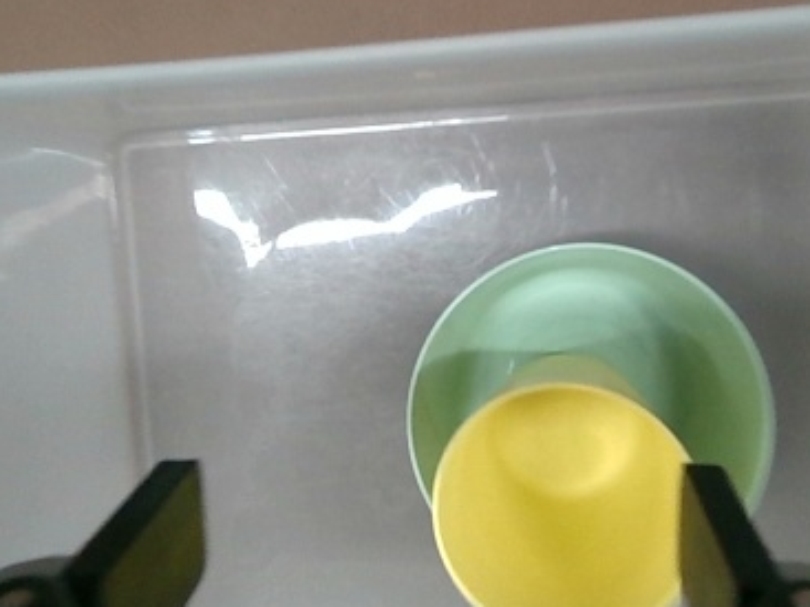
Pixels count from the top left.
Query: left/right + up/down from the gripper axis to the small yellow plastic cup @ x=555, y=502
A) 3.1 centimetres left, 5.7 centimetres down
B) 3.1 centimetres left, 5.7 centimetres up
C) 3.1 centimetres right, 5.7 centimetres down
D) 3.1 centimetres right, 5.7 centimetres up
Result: C
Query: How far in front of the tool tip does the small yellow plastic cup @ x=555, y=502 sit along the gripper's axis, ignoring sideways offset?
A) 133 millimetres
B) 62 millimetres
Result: A
